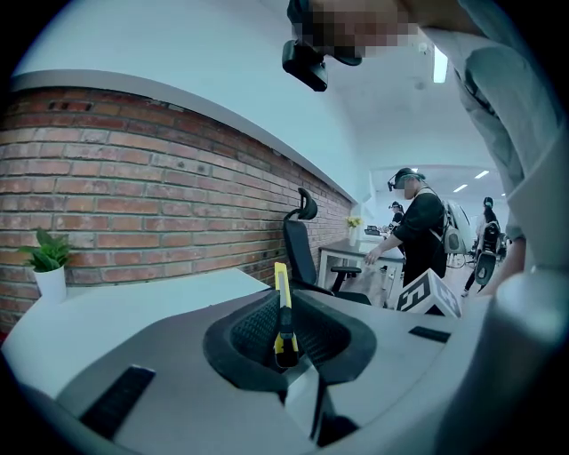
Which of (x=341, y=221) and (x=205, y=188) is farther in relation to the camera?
(x=341, y=221)

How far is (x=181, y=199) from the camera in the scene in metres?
0.446

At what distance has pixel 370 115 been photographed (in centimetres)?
201.5

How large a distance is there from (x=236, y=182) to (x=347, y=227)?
6.973ft

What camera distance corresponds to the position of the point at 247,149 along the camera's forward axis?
66.6 cm

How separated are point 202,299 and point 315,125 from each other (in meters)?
1.303

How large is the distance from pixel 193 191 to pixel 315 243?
1.130 metres

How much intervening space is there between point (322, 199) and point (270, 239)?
0.845m

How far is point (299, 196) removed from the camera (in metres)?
1.069

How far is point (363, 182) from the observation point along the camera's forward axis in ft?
7.576

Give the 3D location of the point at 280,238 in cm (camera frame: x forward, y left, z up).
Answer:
(90.8, 4.2, -11.0)

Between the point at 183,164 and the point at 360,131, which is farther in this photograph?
the point at 360,131

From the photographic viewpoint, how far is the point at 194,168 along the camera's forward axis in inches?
18.55

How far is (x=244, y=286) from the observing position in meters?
0.469

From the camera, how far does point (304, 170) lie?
44.11 inches

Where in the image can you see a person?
(418,235)

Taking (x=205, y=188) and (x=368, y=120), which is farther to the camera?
(x=368, y=120)

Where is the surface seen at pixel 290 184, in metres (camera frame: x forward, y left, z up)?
(0.971, -0.027, 0.284)
